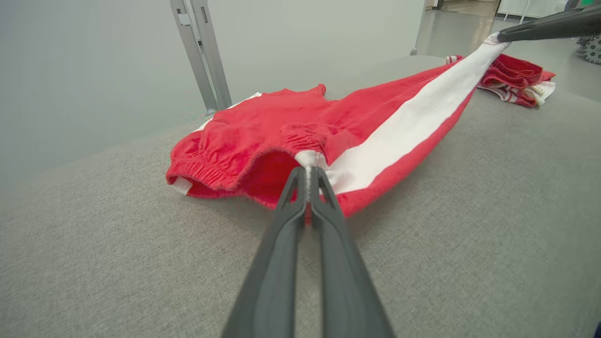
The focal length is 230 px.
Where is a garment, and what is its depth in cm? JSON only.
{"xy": [382, 141], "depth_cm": 17.9}
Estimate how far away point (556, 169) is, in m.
0.255
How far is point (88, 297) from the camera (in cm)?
16.3
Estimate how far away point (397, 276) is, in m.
0.171
